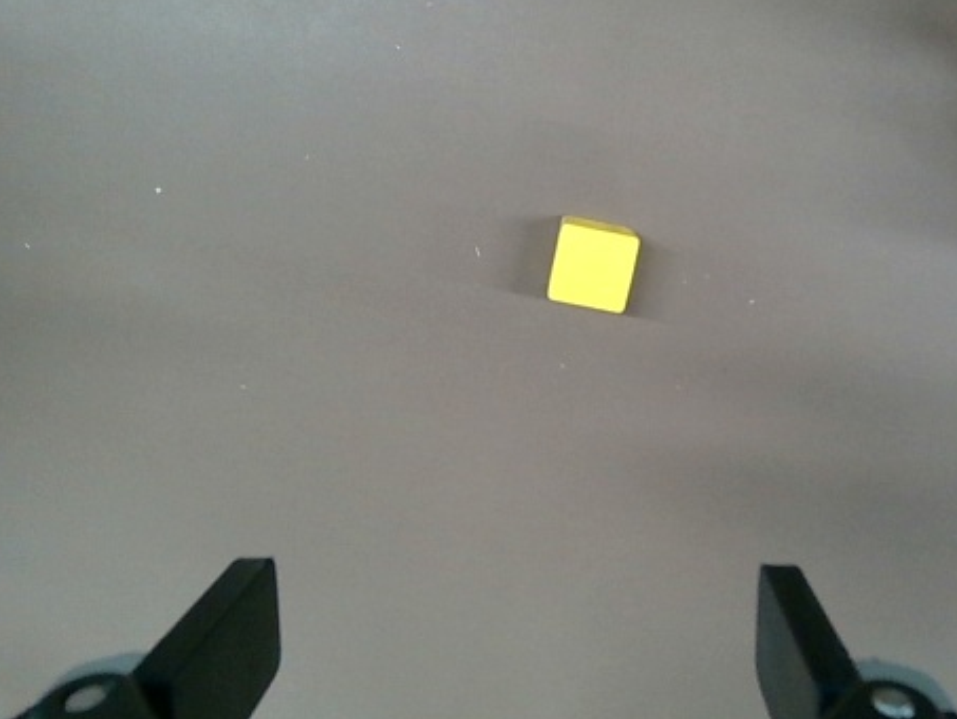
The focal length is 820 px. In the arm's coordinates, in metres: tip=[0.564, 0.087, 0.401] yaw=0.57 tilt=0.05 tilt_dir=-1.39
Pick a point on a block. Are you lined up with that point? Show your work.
Block: at (594, 263)
Spot straight below the gripper: (566, 292)
Error right in the image ≈ 0.018 m
Error up in the image ≈ 0.018 m
Image right, in the arm's axes = (cos(yaw), sin(yaw)) = (cos(0.57), sin(0.57)) = (0.842, 0.540)
Image up, in the arm's axes = (-sin(yaw), cos(yaw)) = (-0.540, 0.842)
Move = error right · image right + error up · image up = 0.018 · (0.842, 0.540) + 0.018 · (-0.540, 0.842) = (0.005, 0.025) m
Target = tip + move = (0.564, 0.087) + (0.005, 0.025) = (0.569, 0.112) m
Length of the move = √(0.005² + 0.025²) = 0.025 m
Lined up (within 0.02 m)? 0.025 ≥ 0.02, so no
